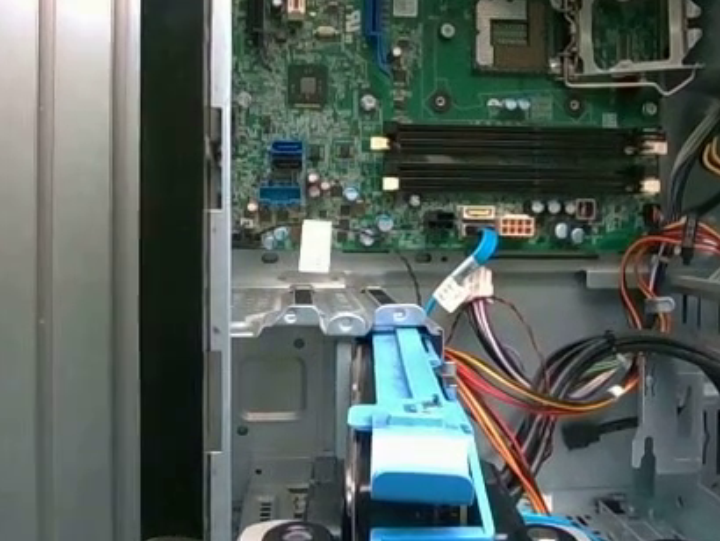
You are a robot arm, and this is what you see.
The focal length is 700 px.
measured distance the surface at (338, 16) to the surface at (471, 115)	89 millimetres
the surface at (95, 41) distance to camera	369 millimetres
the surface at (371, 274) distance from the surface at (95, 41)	197 millimetres
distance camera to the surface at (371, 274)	380 millimetres
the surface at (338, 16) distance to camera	361 millimetres
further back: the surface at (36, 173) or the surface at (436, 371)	the surface at (36, 173)
